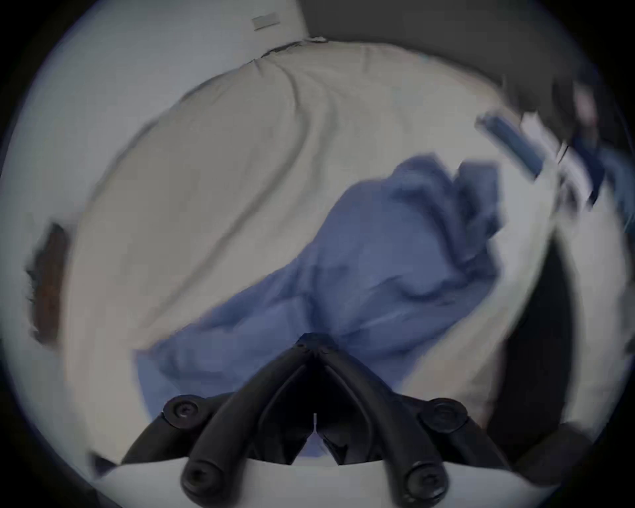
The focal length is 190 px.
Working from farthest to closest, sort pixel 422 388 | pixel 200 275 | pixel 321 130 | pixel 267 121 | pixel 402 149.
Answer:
pixel 267 121, pixel 321 130, pixel 402 149, pixel 200 275, pixel 422 388

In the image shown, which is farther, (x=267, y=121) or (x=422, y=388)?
(x=267, y=121)

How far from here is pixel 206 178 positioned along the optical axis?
248 millimetres

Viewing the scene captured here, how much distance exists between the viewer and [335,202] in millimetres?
188

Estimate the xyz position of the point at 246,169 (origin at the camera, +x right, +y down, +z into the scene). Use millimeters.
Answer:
(-100, -119, 234)

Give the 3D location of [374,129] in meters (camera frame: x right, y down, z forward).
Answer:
(0.082, -0.180, 0.223)

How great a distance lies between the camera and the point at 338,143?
0.729ft

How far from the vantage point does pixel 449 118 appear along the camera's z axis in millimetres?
220

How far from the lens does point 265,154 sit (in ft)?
0.781

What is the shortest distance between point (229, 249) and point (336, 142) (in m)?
0.192

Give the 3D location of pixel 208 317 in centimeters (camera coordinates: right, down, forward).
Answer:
(-11.0, 6.3, 16.3)

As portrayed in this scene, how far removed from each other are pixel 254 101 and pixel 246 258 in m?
0.408

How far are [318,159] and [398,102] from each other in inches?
8.37

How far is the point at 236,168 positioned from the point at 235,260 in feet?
0.484

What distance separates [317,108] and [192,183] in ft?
0.811

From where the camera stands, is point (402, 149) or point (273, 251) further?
point (402, 149)

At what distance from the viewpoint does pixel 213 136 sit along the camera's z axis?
0.302 meters

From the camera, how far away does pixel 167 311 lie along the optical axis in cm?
17.6

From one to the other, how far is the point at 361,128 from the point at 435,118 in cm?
14.8

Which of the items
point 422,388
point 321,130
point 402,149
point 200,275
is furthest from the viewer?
point 321,130

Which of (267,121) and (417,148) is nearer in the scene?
(417,148)

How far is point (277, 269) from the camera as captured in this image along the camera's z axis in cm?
17.0

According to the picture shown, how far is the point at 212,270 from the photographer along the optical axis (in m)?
0.183
